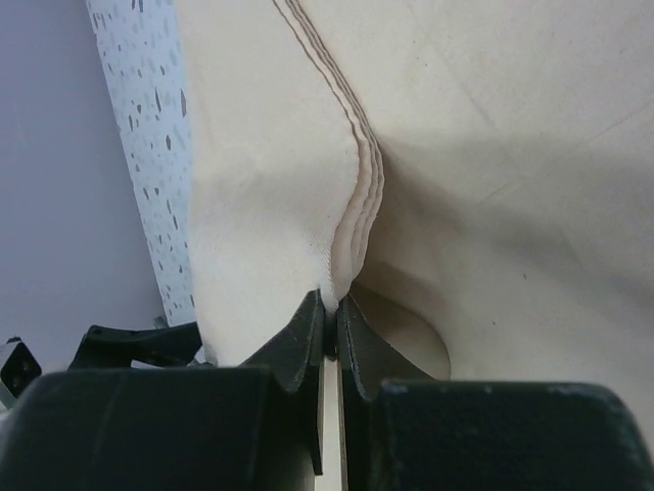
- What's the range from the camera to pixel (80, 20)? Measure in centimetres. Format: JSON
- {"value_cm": 60.1}
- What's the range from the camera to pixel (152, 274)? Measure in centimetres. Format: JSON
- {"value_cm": 78.8}
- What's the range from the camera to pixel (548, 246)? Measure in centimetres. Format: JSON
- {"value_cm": 15.0}
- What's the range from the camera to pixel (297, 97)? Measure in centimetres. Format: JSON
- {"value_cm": 22.2}
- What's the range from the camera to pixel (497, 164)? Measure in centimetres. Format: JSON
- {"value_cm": 15.6}
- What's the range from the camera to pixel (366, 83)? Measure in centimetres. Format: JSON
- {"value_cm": 19.5}
